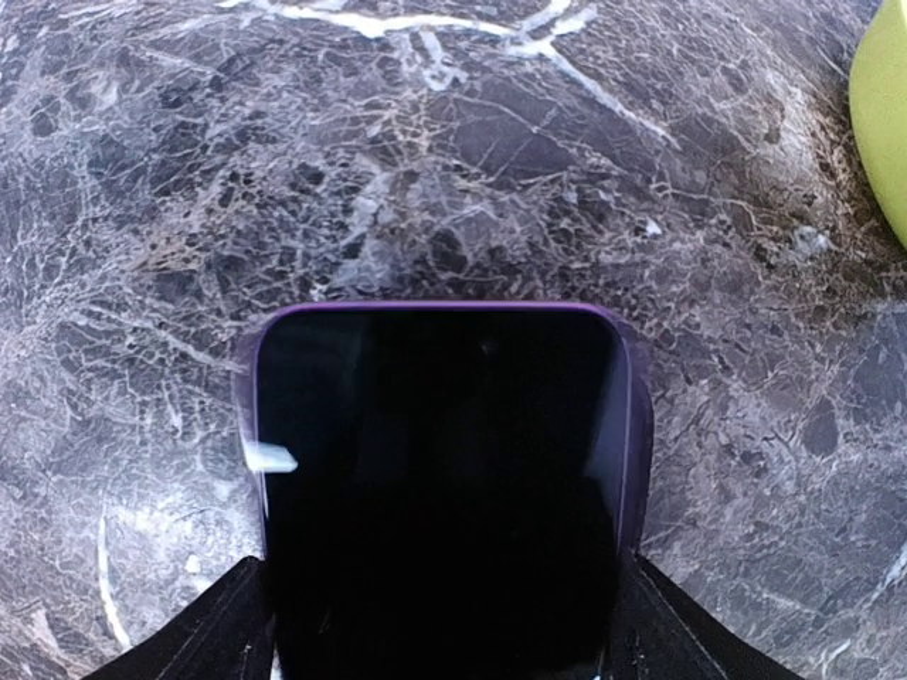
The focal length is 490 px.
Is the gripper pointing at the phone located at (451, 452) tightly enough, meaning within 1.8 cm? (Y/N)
N

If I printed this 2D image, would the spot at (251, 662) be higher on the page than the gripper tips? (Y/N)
N

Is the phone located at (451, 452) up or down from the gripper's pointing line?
up

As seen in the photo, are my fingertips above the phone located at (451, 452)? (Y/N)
N

